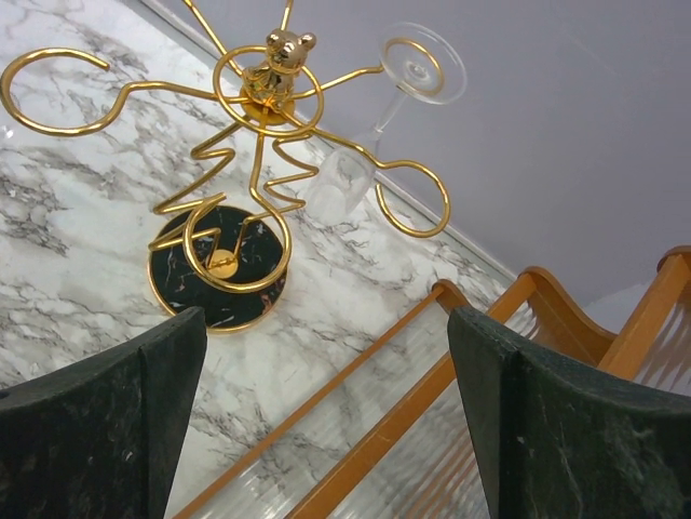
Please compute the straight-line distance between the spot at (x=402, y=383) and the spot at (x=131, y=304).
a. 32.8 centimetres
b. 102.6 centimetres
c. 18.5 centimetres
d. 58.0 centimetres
a. 32.8 centimetres
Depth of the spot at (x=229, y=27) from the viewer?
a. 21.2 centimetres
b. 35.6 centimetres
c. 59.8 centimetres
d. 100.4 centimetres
c. 59.8 centimetres
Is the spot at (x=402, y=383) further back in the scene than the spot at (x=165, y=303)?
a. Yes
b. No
a. Yes
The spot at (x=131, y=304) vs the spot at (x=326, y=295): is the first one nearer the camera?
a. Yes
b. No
a. Yes
